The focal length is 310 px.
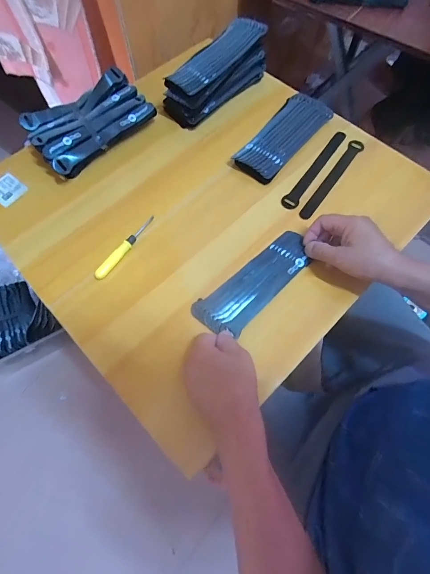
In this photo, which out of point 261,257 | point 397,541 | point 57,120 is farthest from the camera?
point 57,120

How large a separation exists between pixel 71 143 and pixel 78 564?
99.2 cm

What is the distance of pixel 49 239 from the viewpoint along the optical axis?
0.488m

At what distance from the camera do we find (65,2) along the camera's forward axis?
56.2 centimetres

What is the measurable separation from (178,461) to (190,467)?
0.052 feet

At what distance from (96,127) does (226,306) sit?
36.6cm

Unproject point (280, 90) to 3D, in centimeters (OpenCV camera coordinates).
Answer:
(12.9, -38.9, 62.2)

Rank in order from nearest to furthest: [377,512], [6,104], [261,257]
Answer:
[377,512] < [261,257] < [6,104]

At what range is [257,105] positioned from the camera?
0.623 meters

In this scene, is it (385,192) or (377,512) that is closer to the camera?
(377,512)

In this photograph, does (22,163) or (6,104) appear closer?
(22,163)

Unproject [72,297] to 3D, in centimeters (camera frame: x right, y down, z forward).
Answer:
(-20.1, 1.4, 44.4)

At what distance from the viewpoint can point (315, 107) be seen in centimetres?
56.9

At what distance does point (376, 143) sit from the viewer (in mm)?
549

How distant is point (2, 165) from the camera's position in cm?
54.6

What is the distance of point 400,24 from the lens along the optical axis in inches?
27.38

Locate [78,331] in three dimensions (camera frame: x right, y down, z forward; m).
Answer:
(-0.182, 0.060, 0.420)

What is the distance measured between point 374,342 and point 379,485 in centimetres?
32.3

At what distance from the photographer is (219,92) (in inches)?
22.68

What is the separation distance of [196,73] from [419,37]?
57.7 cm

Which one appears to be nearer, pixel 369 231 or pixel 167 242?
pixel 369 231

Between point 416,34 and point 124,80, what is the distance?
67.7 cm

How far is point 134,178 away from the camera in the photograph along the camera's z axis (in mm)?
546
